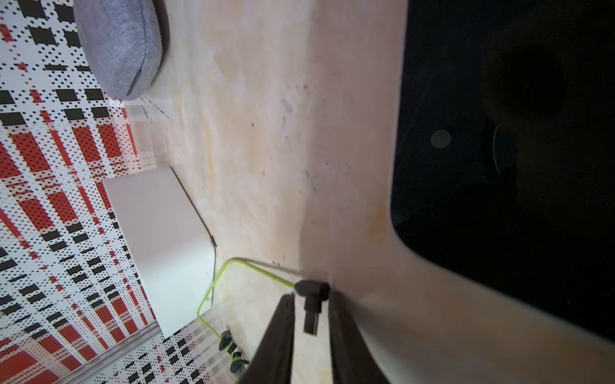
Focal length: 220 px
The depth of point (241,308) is 21.6 centimeters.
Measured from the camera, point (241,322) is 23.0 centimeters away.
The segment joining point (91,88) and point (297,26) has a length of 48.9 centimeters.
